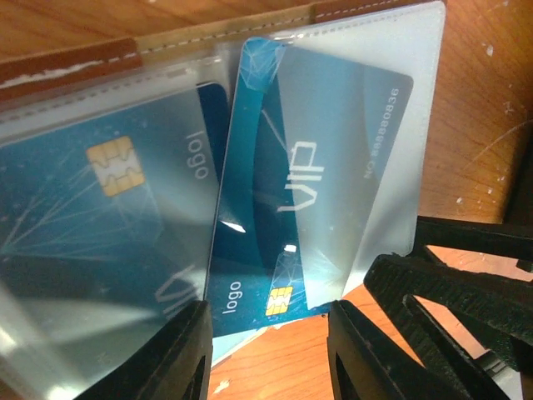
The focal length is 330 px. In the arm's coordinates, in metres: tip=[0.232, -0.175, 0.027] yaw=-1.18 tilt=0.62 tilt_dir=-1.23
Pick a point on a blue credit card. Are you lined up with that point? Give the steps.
Blue credit card: pixel (317, 117)
Going straight down, the gripper lands at: (251, 301)
Gap right in the picture ≈ 0.021 m
Gap up in the picture ≈ 0.055 m
Picture right, in the arm's axes = (cos(yaw), sin(yaw)) = (cos(-1.18), sin(-1.18)) = (0.381, -0.925)
Picture up, in the arm's axes = (-sin(yaw), cos(yaw)) = (0.925, 0.381)
Move = gap right * picture right + gap up * picture up = 0.021 * (0.381, -0.925) + 0.055 * (0.925, 0.381) = (0.059, 0.002) m
New position = tip + move = (0.232, -0.175) + (0.059, 0.002) = (0.291, -0.173) m
Distance to move = sqrt(0.059^2 + 0.002^2) = 0.059 m
Lined up (within 0.02 m)? 0.059 >= 0.02, so no
